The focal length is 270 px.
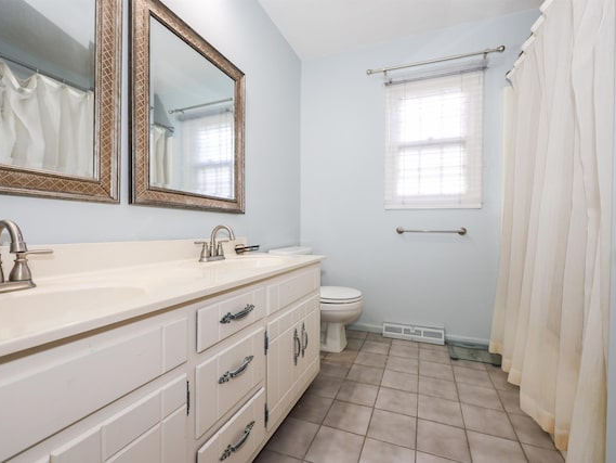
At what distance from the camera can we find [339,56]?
2.42m

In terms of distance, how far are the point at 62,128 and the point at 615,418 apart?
1611 millimetres

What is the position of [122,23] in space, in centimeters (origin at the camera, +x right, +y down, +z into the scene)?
(-71, -80, 109)

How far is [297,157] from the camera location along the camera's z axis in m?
2.50

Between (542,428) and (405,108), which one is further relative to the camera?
(405,108)

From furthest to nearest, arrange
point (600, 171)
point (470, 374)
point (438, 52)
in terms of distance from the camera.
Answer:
1. point (438, 52)
2. point (470, 374)
3. point (600, 171)

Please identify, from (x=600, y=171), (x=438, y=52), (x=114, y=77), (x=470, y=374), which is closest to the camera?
(x=600, y=171)

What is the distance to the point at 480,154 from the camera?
199 cm

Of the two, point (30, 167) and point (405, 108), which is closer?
point (30, 167)

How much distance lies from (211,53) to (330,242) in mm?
1618

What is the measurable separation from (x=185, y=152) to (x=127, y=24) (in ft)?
1.67

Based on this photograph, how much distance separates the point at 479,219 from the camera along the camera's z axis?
6.61 feet

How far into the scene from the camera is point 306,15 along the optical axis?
2.02 metres

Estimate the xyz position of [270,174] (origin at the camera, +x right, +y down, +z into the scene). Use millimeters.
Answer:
(-277, -433, 2080)

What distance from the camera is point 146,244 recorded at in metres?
1.14

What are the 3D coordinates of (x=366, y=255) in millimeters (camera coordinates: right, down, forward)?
(522, 209, 2373)

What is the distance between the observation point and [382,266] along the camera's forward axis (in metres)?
2.32

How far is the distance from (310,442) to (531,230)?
4.86 ft

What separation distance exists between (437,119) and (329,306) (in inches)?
66.0

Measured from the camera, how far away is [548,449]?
110 centimetres

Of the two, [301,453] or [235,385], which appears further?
[301,453]

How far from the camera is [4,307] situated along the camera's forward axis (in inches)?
26.8

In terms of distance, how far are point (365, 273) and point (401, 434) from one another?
1288mm
